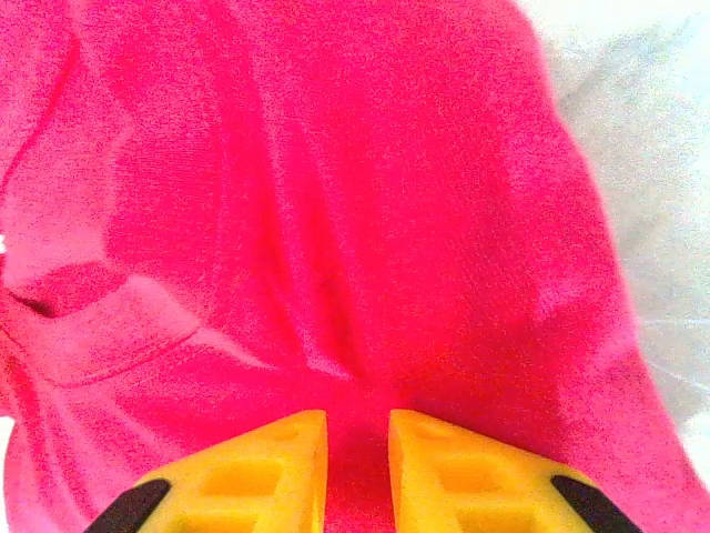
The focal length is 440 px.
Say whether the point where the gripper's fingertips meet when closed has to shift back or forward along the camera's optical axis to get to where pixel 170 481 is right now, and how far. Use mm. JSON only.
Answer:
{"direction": "back", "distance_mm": 29}

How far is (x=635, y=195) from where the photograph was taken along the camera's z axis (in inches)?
3.06

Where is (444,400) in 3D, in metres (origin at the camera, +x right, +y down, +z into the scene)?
(0.021, 0.029, 0.097)

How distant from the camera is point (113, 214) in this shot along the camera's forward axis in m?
0.112

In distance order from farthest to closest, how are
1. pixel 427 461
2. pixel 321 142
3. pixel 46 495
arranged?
pixel 46 495 > pixel 321 142 > pixel 427 461

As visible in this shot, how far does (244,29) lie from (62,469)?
0.485ft

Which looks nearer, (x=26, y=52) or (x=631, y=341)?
(x=631, y=341)

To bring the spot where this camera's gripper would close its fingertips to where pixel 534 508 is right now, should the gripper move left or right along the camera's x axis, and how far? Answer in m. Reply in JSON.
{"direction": "right", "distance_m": 0.023}

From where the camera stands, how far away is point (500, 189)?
0.280ft

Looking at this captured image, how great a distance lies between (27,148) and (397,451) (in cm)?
12.9

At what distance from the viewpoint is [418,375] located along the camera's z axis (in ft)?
0.319

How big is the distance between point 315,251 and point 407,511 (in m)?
0.055

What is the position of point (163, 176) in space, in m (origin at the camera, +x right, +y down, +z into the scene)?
(-0.046, -0.023, 0.107)

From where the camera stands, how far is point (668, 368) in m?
0.083

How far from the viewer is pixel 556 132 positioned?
0.263 ft

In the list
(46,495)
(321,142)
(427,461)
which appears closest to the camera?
(427,461)

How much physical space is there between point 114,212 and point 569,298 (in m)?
0.109

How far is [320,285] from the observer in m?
0.100

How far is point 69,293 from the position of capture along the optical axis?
129 millimetres

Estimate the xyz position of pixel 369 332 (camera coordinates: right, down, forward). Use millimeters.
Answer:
(5, 15, 99)

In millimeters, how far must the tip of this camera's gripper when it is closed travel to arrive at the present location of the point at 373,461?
16

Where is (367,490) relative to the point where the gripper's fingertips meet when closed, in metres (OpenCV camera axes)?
(0.003, 0.019, 0.012)

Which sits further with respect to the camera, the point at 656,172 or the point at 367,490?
the point at 367,490

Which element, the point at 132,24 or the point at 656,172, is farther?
the point at 132,24

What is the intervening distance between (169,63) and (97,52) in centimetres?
2.1

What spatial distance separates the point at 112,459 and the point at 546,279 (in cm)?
13.3

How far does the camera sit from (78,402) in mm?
134
